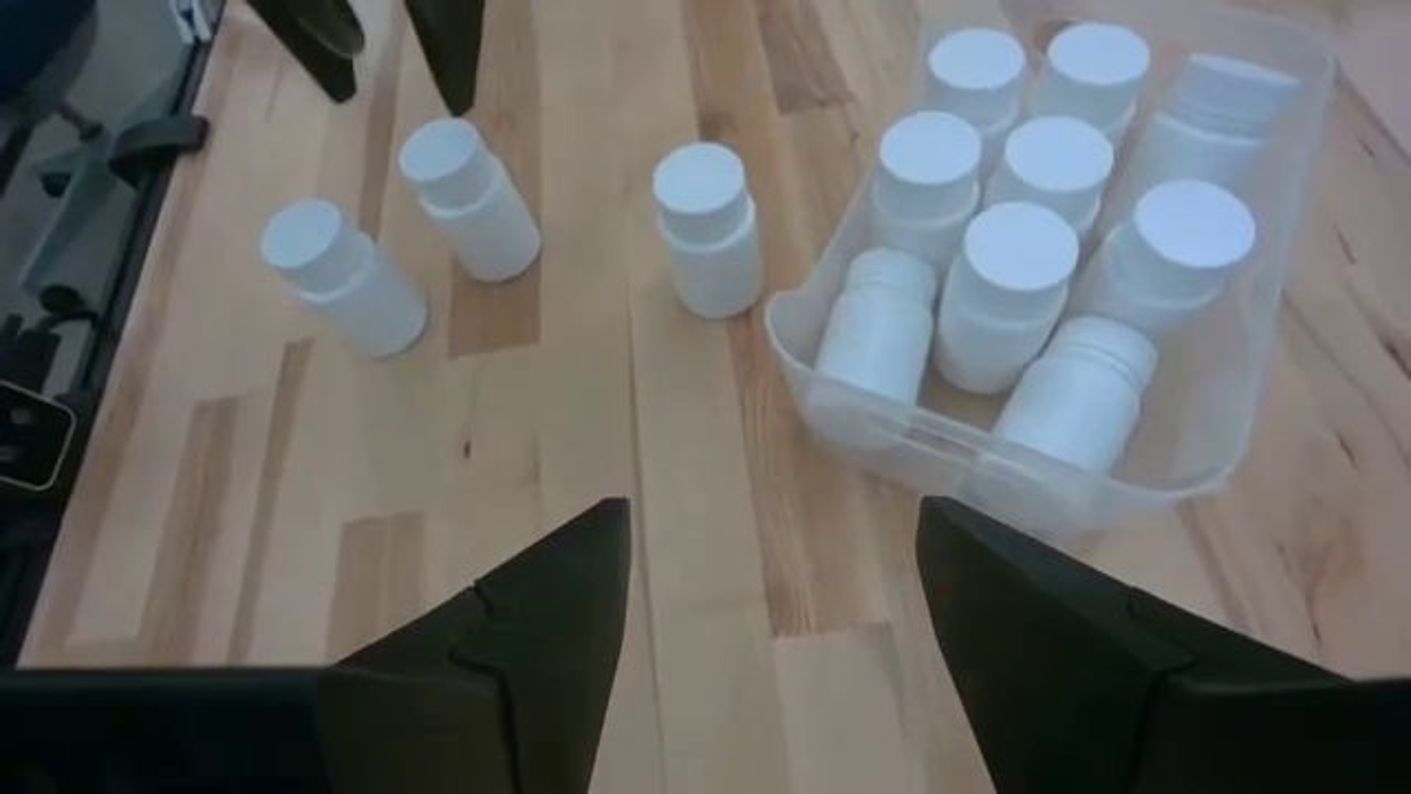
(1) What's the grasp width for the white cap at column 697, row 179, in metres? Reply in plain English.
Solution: The white cap at column 697, row 179 has a width of 0.035 metres.
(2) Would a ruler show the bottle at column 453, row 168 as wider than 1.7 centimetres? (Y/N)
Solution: Y
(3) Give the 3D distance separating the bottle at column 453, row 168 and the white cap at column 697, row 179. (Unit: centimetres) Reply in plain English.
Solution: A string stretched from the bottle at column 453, row 168 to the white cap at column 697, row 179 would measure 10.4 centimetres.
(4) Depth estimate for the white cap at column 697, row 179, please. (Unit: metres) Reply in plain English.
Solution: The z-distance from the camera to the white cap at column 697, row 179 is 0.272 metres.
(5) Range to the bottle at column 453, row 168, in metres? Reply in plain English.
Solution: The bottle at column 453, row 168 appears at a camera distance of 0.294 metres.
